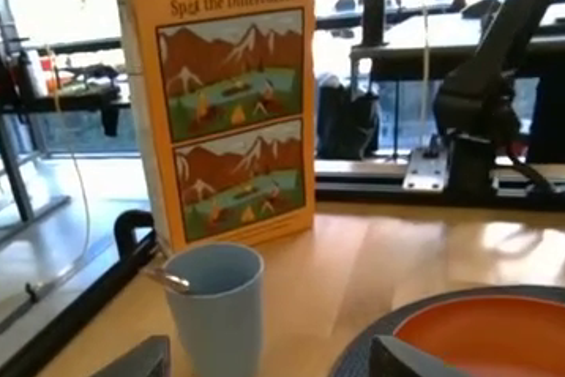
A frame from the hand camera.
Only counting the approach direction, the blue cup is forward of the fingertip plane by 23.6 centimeters.
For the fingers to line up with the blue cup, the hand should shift 0.8 centimeters left.
